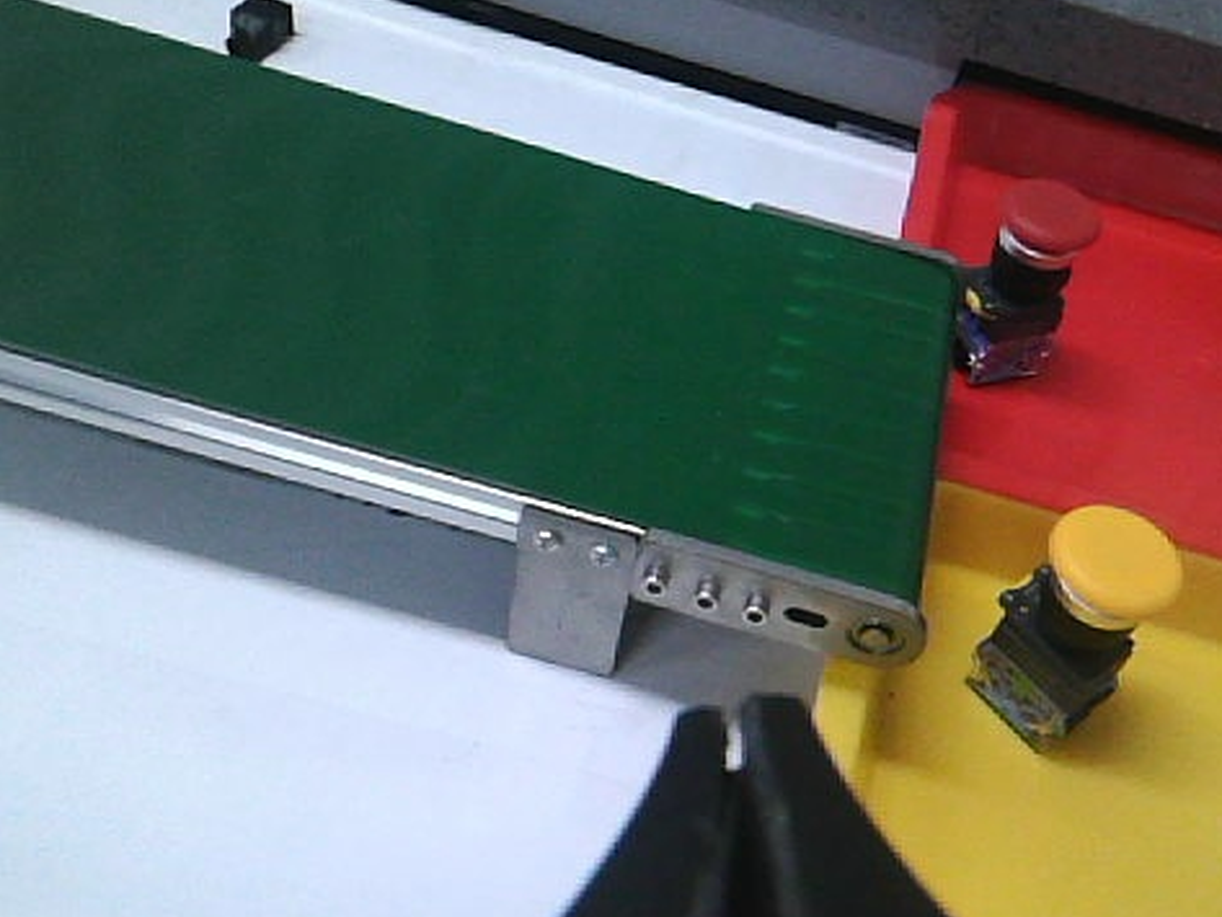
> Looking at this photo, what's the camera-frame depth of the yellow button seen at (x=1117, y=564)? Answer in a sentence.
In this image, the depth of the yellow button seen at (x=1117, y=564) is roughly 353 mm.
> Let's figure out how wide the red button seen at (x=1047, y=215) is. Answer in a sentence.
A grasp on the red button seen at (x=1047, y=215) requires a jaw opening of about 34 mm.
